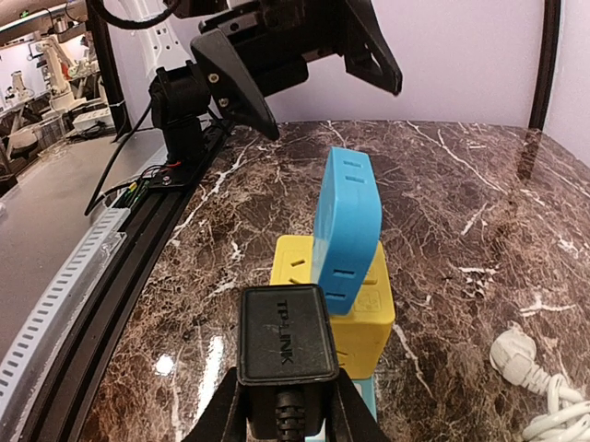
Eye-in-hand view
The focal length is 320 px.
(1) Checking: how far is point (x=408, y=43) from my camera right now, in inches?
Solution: I'd estimate 21.3 in.
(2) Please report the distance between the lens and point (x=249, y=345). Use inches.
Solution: About 3.1 in.
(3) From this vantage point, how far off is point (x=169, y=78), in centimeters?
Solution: It's 38.6 cm away.
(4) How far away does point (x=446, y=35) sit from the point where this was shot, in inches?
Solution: Its depth is about 20.4 in.
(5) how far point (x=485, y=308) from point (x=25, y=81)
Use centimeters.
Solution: Approximately 402.9 cm.
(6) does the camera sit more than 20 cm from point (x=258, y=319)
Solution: Nope
